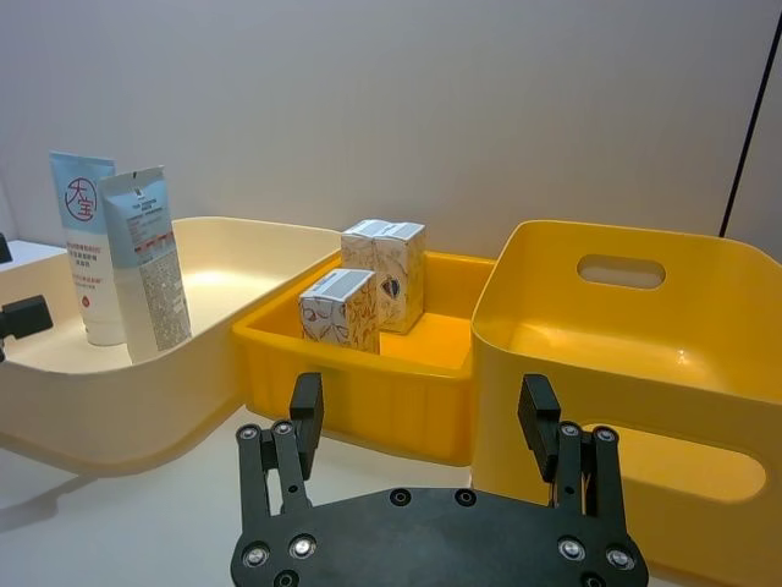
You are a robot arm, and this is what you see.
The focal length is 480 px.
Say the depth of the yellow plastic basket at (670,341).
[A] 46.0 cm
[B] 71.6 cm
[A] 46.0 cm
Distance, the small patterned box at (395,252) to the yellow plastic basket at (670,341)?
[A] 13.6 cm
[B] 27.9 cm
[B] 27.9 cm
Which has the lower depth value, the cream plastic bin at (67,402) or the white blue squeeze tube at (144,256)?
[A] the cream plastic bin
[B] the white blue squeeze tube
[A] the cream plastic bin
